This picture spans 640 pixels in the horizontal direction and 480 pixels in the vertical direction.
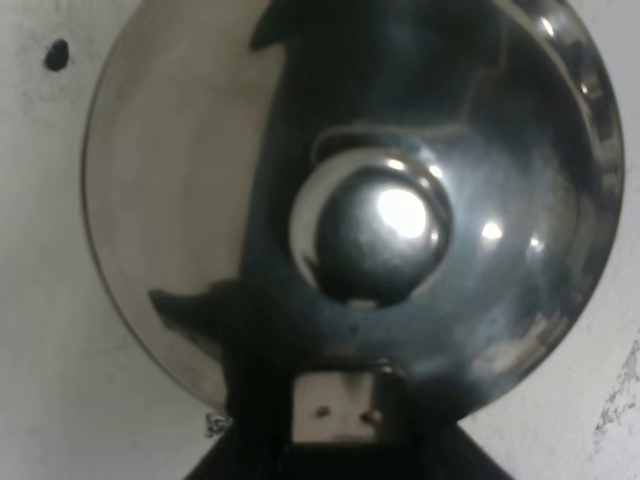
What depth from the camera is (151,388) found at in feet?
0.616

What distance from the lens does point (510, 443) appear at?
0.188 metres

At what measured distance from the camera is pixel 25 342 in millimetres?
187

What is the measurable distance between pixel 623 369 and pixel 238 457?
14.2cm

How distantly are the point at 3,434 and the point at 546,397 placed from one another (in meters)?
0.166

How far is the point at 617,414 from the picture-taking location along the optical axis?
0.185 meters

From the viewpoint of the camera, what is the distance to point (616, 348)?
18.4 cm

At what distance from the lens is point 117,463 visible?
18.5 centimetres

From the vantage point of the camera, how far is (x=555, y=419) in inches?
7.33

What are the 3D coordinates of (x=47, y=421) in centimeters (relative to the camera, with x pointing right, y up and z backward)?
(-8.5, -5.4, -18.7)

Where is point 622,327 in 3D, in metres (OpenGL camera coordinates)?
(0.089, -0.025, -0.184)

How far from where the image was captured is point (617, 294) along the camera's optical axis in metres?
0.183

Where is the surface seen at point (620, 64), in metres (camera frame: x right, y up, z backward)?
(0.084, 0.051, -0.174)

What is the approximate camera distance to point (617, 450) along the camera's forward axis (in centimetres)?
18.6
